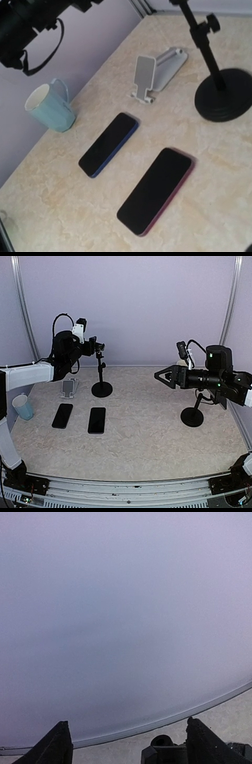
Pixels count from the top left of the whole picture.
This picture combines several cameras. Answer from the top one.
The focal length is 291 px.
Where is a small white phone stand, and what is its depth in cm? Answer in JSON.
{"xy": [156, 74], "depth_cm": 63.4}
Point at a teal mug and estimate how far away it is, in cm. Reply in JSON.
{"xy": [51, 108], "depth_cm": 66.4}
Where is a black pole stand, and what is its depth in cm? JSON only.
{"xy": [226, 95], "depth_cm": 47.7}
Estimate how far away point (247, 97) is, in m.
0.456
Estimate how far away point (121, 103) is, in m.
0.665
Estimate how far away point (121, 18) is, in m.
0.892
